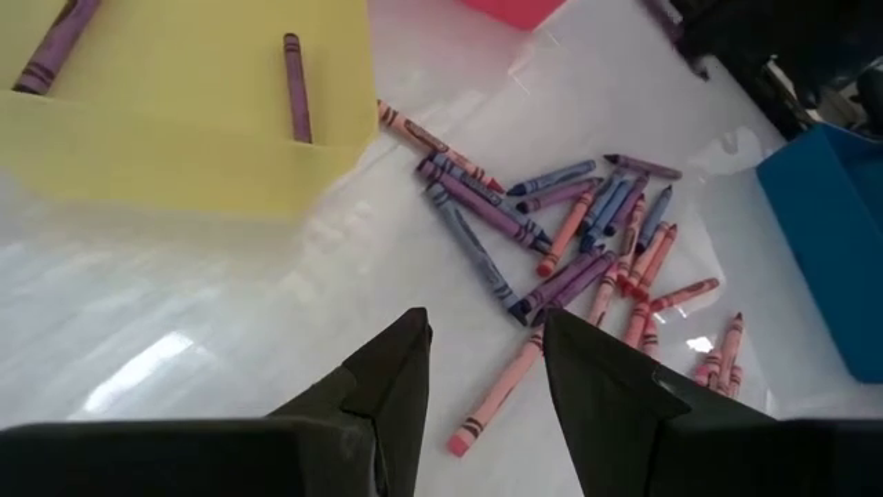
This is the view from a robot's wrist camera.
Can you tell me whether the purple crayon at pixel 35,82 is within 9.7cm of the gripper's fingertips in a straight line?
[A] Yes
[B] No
B
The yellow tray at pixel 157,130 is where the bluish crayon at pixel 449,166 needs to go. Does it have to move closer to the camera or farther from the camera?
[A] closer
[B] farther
A
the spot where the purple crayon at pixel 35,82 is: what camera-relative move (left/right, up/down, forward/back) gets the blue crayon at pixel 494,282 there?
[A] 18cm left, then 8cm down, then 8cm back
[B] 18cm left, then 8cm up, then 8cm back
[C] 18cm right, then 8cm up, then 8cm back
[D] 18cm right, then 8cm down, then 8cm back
B
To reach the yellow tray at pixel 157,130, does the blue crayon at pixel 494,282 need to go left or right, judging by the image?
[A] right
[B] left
B
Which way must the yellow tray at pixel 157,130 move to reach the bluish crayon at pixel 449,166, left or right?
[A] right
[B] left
A
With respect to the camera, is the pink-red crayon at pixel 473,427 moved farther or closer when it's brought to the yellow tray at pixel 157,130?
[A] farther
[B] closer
B
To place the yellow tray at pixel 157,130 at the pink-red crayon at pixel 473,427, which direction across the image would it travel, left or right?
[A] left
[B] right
B
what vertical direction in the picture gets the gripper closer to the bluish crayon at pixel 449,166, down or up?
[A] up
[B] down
A
